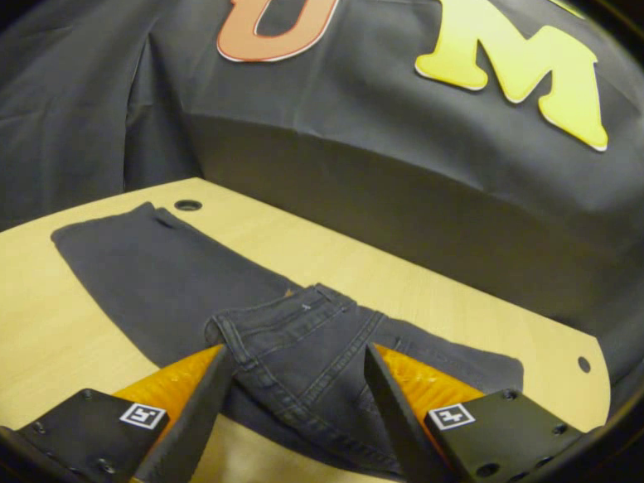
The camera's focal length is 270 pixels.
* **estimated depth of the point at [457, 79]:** 27.5 centimeters
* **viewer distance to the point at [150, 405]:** 6.8 centimeters
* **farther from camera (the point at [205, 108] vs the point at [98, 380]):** the point at [205, 108]
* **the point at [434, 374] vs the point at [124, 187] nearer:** the point at [434, 374]
